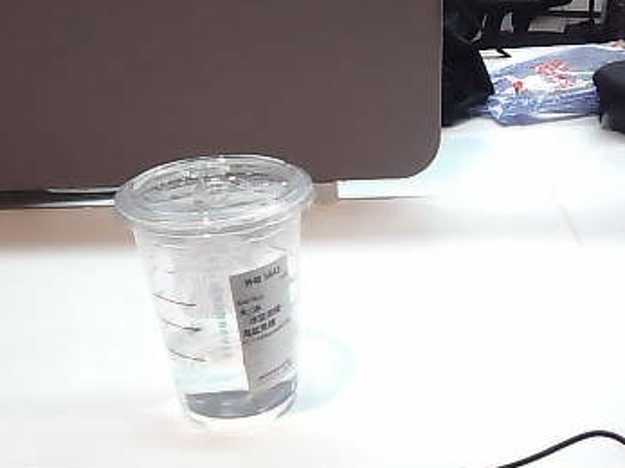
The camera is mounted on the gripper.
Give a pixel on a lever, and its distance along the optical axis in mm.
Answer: No lever in view, so I can't say.
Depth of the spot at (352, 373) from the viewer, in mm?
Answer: about 466 millimeters
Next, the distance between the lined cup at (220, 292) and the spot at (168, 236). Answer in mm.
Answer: about 36 millimeters
